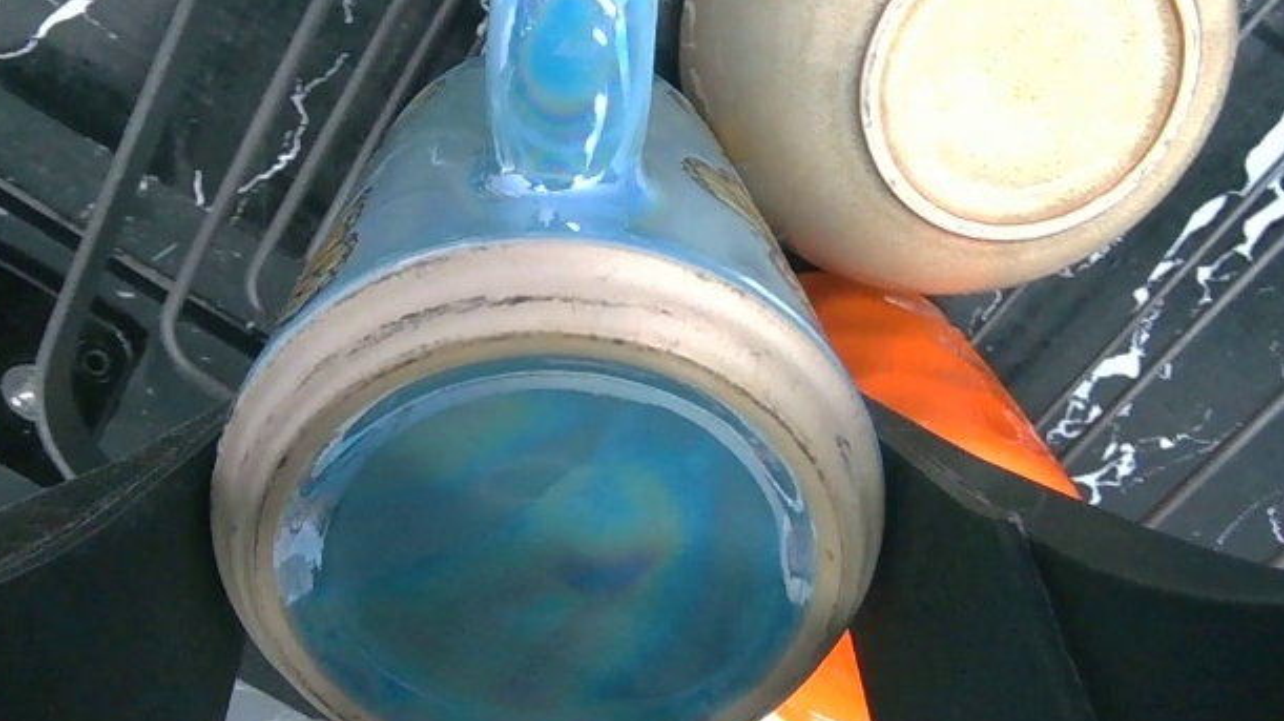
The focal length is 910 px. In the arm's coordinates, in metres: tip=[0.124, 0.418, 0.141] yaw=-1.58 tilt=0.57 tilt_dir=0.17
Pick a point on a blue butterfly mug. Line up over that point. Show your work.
Blue butterfly mug: at (547, 497)
Going straight down, the gripper lands at: (553, 407)
Error right in the picture ≈ 0.005 m
Error up in the picture ≈ 0.013 m (measured in the arm's xy plane; from this camera angle, the point appears below the landing spot)
Picture right, in the arm's axes = (cos(yaw), sin(yaw)) = (cos(-1.58), sin(-1.58)) = (-0.009, -1.000)
Picture up, in the arm's axes = (-sin(yaw), cos(yaw)) = (1.000, -0.009)
Move = error right · picture right + error up · picture up = 0.005 · (-0.009, -1.000) + 0.013 · (1.000, -0.009) = (0.013, -0.005) m
New position = tip + move = (0.124, 0.418) + (0.013, -0.005) = (0.137, 0.413) m
Length of the move = √(0.013² + (-0.005)²) = 0.014 m
Lined up before moving (within 0.02 m)? 0.014 < 0.02, so yes
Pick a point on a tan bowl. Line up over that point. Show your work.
Tan bowl: at (961, 17)
Going straight down, the gripper lands at: (553, 407)
Error right in the picture ≈ 0.067 m
Error up in the picture ≈ 0.061 m
Picture right, in the arm's axes = (cos(yaw), sin(yaw)) = (cos(-1.58), sin(-1.58)) = (-0.009, -1.000)
Picture up, in the arm's axes = (-sin(yaw), cos(yaw)) = (1.000, -0.009)
Move = error right · picture right + error up · picture up = 0.067 · (-0.009, -1.000) + 0.061 · (1.000, -0.009) = (0.060, -0.068) m
New position = tip + move = (0.124, 0.418) + (0.060, -0.068) = (0.184, 0.350) m
Length of the move = √(0.060² + (-0.068)²) = 0.091 m
Lined up before moving (within 0.02 m)? 0.091 ≥ 0.02, so no
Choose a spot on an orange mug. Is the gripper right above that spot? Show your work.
Orange mug: at (906, 354)
Going straight down, the gripper lands at: (553, 407)
Error right in the picture ≈ 0.068 m
Error up in the picture ≈ -0.006 m (measured in the arm's xy plane; from this camera angle, the point appears above the landing spot)
Picture right, in the arm's axes = (cos(yaw), sin(yaw)) = (cos(-1.58), sin(-1.58)) = (-0.009, -1.000)
Picture up, in the arm's axes = (-sin(yaw), cos(yaw)) = (1.000, -0.009)
Move = error right · picture right + error up · picture up = 0.068 · (-0.009, -1.000) + (-0.006) · (1.000, -0.009) = (-0.007, -0.068) m
New position = tip + move = (0.124, 0.418) + (-0.007, -0.068) = (0.117, 0.350) m
Length of the move = √((-0.007)² + (-0.068)²) = 0.068 m
Lined up (within 0.02 m)? 0.068 ≥ 0.02, so no
